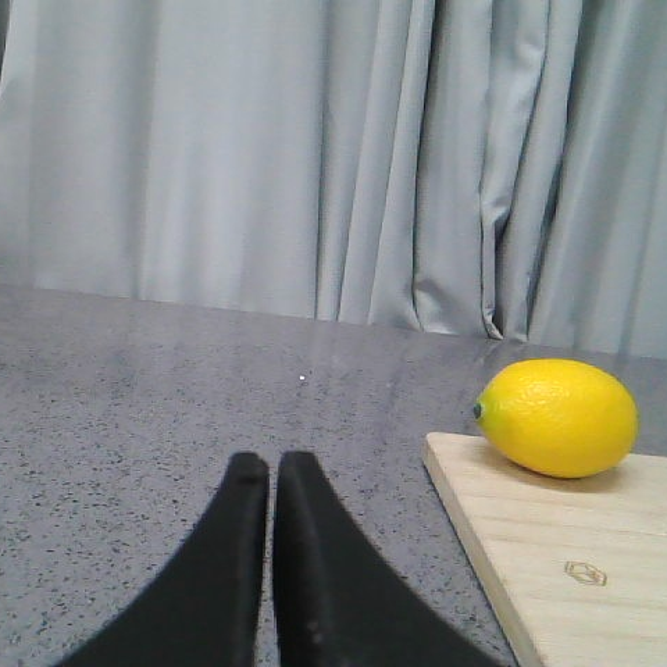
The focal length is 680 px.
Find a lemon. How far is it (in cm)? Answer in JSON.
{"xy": [559, 416], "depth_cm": 35.9}
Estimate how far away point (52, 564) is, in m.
0.292
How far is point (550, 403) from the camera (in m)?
0.362
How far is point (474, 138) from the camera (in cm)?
69.1
